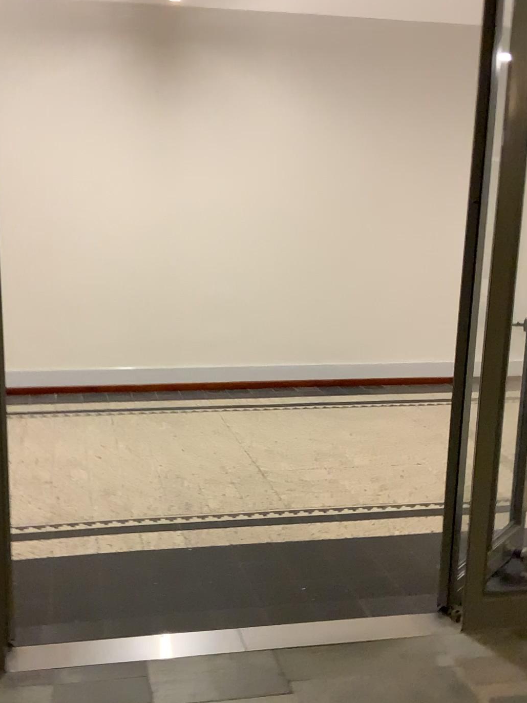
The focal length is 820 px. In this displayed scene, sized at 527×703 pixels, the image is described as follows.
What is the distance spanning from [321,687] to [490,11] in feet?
7.50

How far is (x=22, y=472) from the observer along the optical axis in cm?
442

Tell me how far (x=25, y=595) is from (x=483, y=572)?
1737 millimetres

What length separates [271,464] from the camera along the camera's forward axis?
15.7 ft

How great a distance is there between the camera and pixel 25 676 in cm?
259

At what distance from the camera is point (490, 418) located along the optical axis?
9.73ft

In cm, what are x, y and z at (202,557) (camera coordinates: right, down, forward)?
(-27, 91, 356)

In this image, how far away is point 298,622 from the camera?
3.03 metres

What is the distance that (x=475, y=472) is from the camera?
2940mm

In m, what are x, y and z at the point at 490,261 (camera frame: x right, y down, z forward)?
(0.79, -0.31, 2.88)

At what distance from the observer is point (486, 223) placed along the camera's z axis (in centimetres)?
286

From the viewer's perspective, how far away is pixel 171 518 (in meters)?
3.95

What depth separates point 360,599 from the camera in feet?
10.6

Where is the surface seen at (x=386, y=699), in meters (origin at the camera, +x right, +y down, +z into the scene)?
(0.39, 1.11, 2.59)
